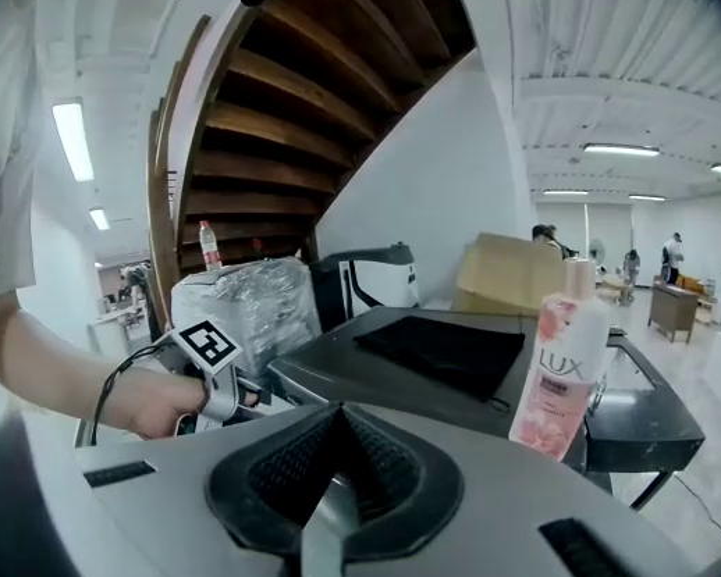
Query: More than 390 millimetres between the camera and the spot at pixel (213, 166)? Format: JSON
Result: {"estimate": true}
Query: For this image, determine the depth of the spot at pixel (178, 191). In millimetres, please. Format: JSON
Result: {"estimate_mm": 879}
Query: Along the camera's viewing axis, how much farther is the spot at pixel (379, 212) than the spot at pixel (173, 155)? In millimetres, please. Format: JSON
Result: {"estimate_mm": 704}
Query: Which object lies further away from the lens, the spot at pixel (400, 395) or the spot at pixel (434, 182)? Format: JSON
Result: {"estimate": "spot at pixel (434, 182)"}
